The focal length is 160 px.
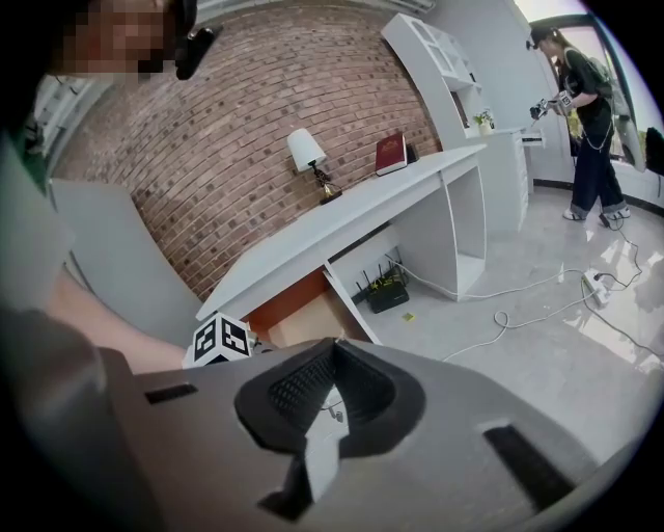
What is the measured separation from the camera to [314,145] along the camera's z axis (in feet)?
2.12

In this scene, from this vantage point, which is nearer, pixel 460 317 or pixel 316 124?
pixel 460 317

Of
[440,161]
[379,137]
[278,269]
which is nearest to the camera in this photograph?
[278,269]

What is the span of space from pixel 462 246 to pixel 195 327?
1.62 m

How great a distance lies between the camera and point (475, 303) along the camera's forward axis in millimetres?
684

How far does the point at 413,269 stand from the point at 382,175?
0.65 m

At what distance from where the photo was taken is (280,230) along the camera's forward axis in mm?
782

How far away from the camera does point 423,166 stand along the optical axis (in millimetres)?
490

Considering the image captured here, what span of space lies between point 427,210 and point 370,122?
75.5 centimetres

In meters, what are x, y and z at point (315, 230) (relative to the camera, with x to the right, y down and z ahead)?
(-0.049, -0.077, 0.395)

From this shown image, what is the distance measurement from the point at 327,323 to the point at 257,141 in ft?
3.10

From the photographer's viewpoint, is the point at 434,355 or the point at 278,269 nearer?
the point at 278,269

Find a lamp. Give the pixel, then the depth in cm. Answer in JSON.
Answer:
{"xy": [307, 152], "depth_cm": 64.1}

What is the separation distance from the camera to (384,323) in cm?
90.8

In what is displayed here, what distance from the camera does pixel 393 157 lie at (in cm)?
63.8

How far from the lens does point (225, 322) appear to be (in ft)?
0.64

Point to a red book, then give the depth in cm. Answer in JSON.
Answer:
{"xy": [391, 152], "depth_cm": 65.0}

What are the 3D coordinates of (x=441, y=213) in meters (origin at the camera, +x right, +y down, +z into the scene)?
(0.444, -0.195, 0.570)

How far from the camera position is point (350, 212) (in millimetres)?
378
